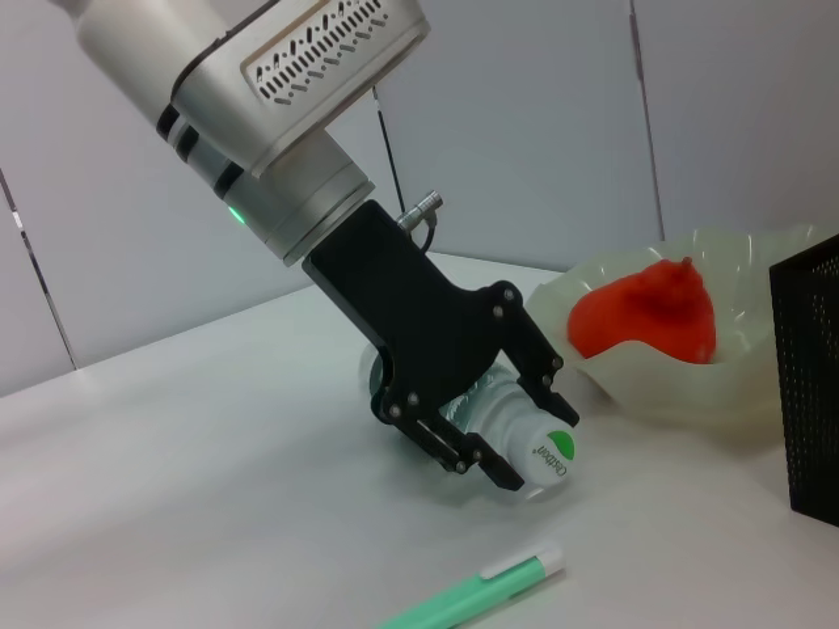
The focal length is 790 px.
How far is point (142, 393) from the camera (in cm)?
68.2
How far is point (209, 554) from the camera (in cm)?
41.5
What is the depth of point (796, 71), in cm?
49.1
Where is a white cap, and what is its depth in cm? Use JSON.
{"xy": [552, 452], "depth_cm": 37.0}
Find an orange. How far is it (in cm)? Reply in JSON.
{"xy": [650, 311], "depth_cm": 45.6}
